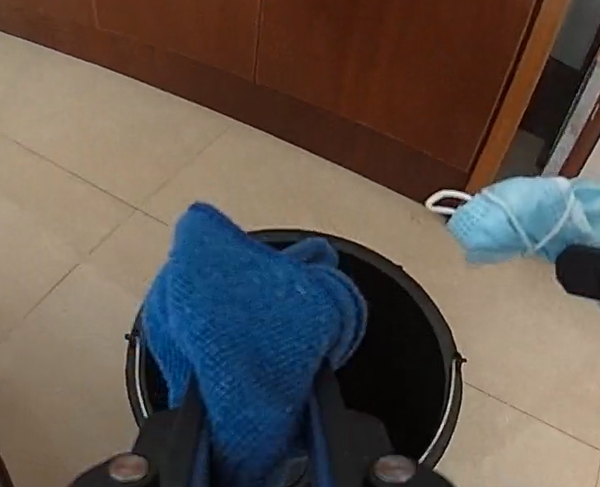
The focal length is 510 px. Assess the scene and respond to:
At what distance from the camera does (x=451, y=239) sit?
797mm

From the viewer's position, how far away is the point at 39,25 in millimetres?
989

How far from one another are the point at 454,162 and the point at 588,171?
220 millimetres

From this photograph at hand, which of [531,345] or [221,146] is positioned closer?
[531,345]

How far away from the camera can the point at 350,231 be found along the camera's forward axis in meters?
0.777

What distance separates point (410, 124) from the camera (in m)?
0.733

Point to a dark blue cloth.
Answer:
[250,335]

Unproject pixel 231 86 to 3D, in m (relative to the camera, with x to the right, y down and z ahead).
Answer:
(-0.120, -0.280, 0.863)

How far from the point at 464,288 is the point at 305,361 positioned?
2.207ft

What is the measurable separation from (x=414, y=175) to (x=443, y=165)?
0.059m

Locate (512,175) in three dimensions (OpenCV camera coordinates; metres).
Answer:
(0.426, -0.136, 0.940)

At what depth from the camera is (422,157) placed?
0.769 metres

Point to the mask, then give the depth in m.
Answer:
(536, 220), 0.166 m

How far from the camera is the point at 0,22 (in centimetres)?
105.5

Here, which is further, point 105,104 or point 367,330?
point 105,104

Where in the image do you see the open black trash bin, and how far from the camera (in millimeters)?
(425, 335), 396 millimeters

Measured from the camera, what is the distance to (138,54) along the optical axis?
915mm

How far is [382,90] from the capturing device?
2.357ft

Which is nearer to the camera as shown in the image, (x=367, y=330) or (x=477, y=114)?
(x=367, y=330)

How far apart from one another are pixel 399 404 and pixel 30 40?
1.164m
